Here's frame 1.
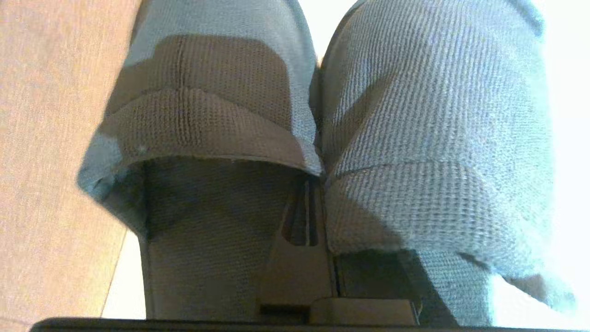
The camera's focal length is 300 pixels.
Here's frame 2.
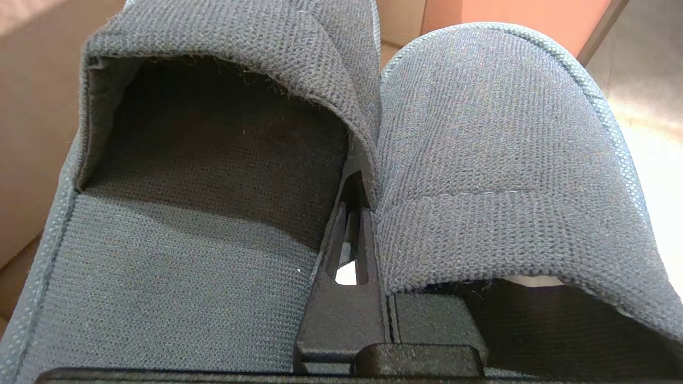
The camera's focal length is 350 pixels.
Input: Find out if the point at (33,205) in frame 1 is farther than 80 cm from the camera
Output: no
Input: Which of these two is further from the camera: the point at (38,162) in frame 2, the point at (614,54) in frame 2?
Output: point at (614,54) in frame 2
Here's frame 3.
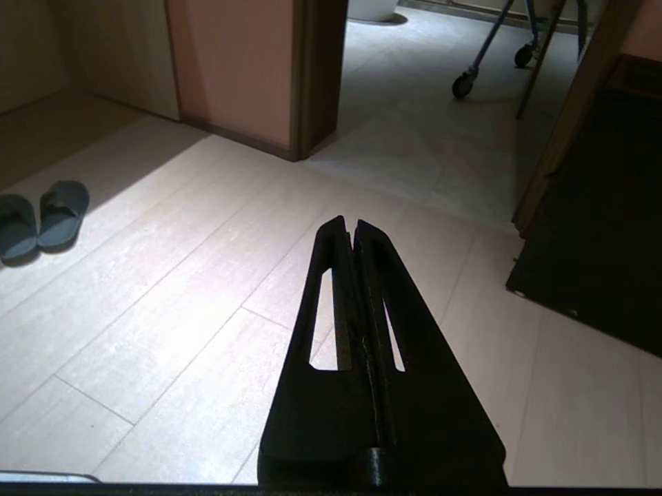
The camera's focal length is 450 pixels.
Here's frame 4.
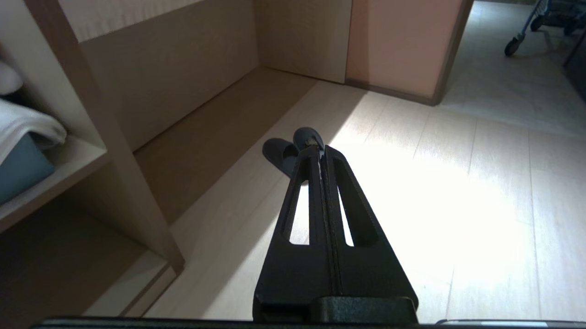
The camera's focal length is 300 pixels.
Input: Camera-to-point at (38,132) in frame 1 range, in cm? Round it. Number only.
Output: 35
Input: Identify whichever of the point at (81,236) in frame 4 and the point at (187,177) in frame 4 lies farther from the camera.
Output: point at (187,177) in frame 4
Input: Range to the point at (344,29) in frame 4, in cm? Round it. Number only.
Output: 138
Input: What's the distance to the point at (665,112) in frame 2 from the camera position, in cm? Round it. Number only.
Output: 95
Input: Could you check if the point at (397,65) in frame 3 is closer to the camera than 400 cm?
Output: yes
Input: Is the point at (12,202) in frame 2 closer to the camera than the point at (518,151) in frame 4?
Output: yes
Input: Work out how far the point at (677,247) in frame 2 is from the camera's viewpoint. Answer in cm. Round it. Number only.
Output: 74
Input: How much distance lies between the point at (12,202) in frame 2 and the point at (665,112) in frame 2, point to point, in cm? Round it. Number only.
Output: 162
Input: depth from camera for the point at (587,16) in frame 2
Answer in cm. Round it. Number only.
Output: 83
